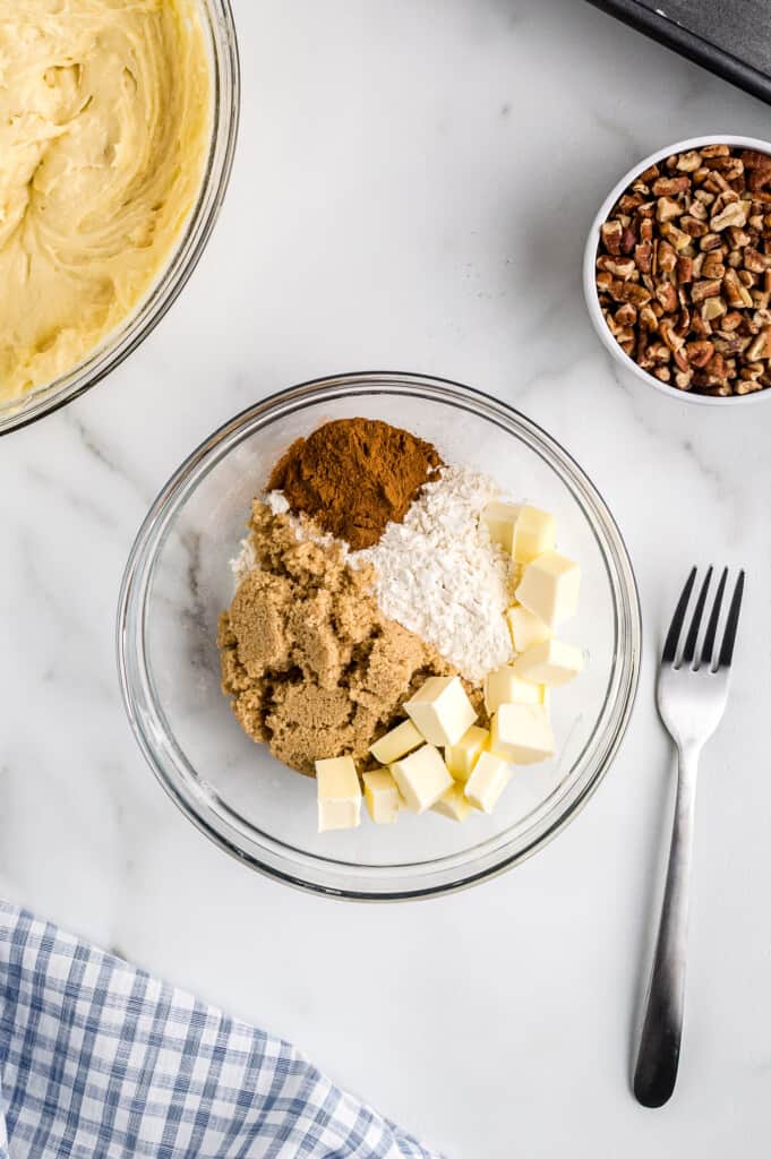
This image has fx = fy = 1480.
Depth of the metal fork @ column 690, row 735 from the viewer (centimetres)?
Around 51.3 cm.
please estimate depth for the cubed butter @ column 549, row 587
I need it in centimetres.
I'd say 47.0 cm.
Tell me how far into the scene the butter cube @ column 337, row 793 sits, measured from the camera. I need it in centimetres.
Roughly 47.4 cm from the viewpoint.
Can you tell how far the fork handle @ column 669, row 954 is from the camera (centimetres)?
Maybe 51.7 cm.
Tell me the distance from the viewpoint to pixel column 193, row 444. I need it in centimetres.
51.3 cm.
69 cm: is the bowl rim @ column 157, row 538 farther than that from the camera? Yes or no?
No.
20 cm: is pixel column 580, row 741 farther than that from the camera? Yes or no?
Yes.
